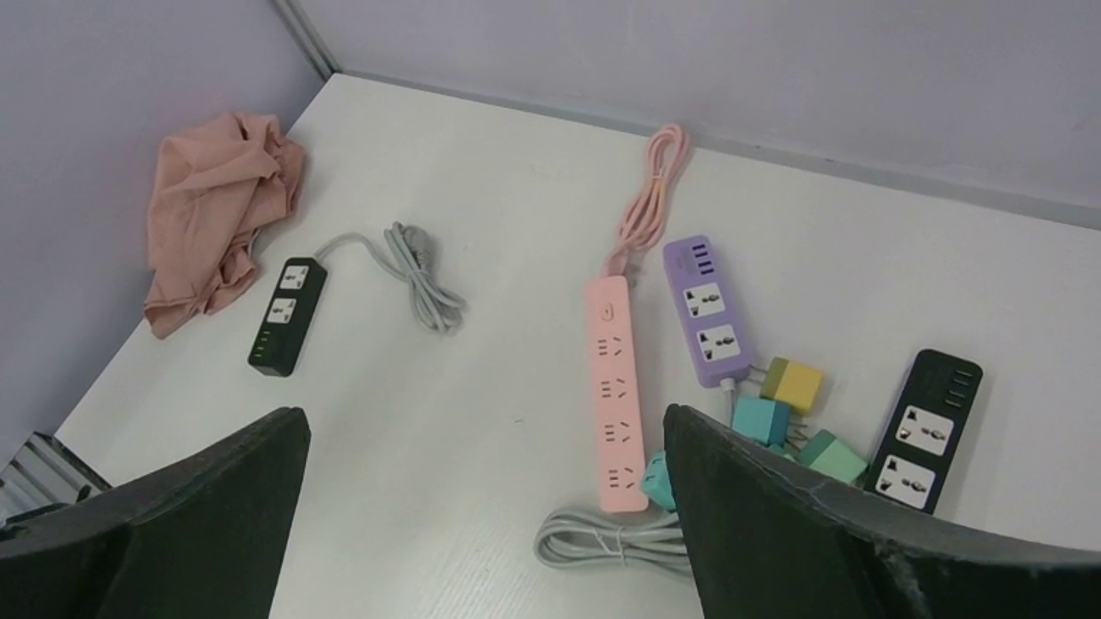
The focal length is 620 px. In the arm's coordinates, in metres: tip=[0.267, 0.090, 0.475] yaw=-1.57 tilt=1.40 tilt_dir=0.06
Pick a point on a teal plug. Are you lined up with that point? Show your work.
Teal plug: at (654, 484)
Going straight down, the gripper lands at: (646, 610)
Offset right in the picture ≈ 0.022 m
Offset up in the picture ≈ 0.097 m
Picture right, in the arm's axes = (cos(yaw), sin(yaw)) = (cos(-1.57), sin(-1.57)) = (0.001, -1.000)
Picture up, in the arm's axes = (-sin(yaw), cos(yaw)) = (1.000, 0.001)
Move = offset right × picture right + offset up × picture up = 0.022 × (0.001, -1.000) + 0.097 × (1.000, 0.001) = (0.097, -0.022) m
Goal = tip + move = (0.267, 0.090) + (0.097, -0.022) = (0.364, 0.068) m
Length of the move = √(0.097² + (-0.022)²) = 0.099 m
Lined up (within 0.02 m)? 0.099 ≥ 0.02, so no
